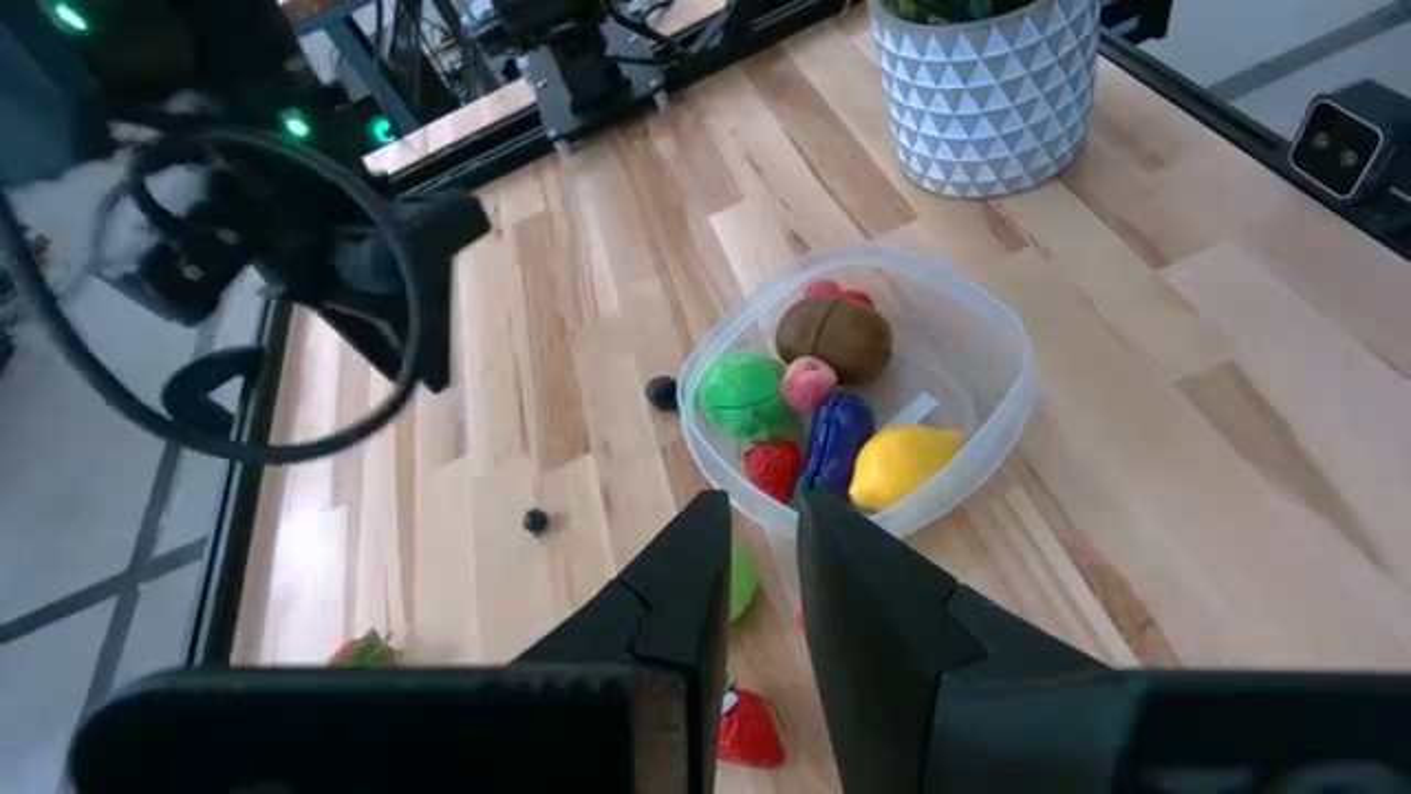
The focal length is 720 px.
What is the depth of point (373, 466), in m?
0.525
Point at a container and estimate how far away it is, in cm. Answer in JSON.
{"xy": [957, 384], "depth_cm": 40.5}
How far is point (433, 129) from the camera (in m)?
0.801
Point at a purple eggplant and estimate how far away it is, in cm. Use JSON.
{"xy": [845, 426], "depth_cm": 36.6}
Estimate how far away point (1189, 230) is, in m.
0.412
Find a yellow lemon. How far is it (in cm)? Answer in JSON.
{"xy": [909, 451], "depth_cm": 33.1}
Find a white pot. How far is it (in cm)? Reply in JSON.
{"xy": [986, 80], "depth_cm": 40.7}
